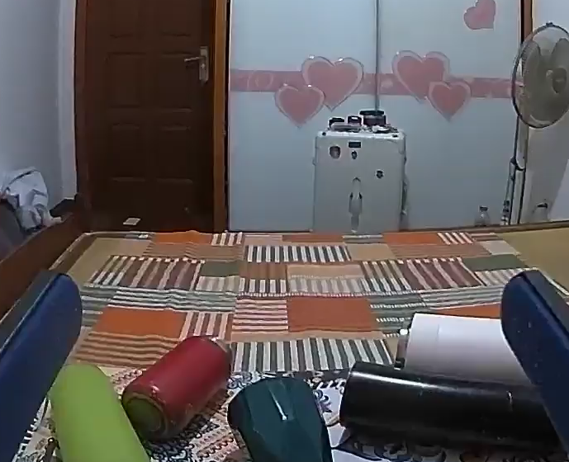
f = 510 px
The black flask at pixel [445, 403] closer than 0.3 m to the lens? No
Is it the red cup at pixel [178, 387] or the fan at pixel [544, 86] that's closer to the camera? The red cup
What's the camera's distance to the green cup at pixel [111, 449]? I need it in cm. 31.4 cm
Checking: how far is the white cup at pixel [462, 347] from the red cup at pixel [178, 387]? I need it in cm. 25.0 cm
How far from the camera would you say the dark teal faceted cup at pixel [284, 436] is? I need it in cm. 34.5 cm
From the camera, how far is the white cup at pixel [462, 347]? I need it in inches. 17.1 in
